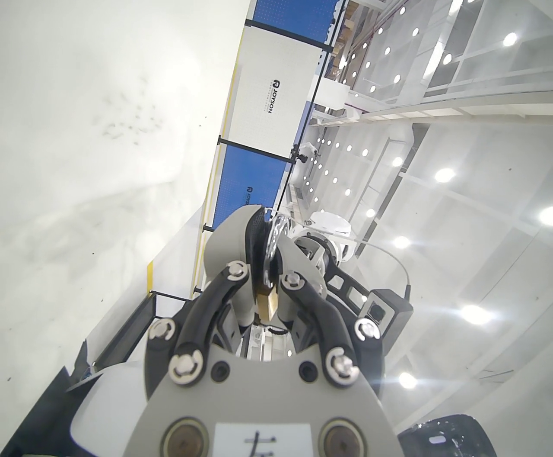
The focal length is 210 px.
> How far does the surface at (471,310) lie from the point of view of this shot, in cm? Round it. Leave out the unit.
546
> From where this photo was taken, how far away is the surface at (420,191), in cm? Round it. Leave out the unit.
793
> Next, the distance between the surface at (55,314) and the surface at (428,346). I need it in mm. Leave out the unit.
8795
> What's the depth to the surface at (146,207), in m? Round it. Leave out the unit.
0.33
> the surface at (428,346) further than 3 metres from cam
yes
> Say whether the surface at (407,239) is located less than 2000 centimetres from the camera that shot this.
yes
